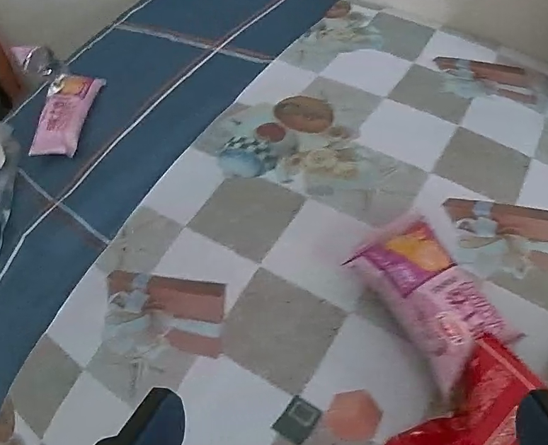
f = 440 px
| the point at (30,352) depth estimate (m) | 0.28 |
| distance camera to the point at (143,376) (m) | 0.25 |
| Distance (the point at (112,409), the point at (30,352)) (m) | 0.09 |
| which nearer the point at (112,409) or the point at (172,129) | point at (112,409) |
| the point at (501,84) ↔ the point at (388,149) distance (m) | 0.14 |
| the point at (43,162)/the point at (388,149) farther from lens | point at (43,162) |
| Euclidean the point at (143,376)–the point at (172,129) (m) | 0.21 |
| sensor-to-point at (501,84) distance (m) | 0.35 |
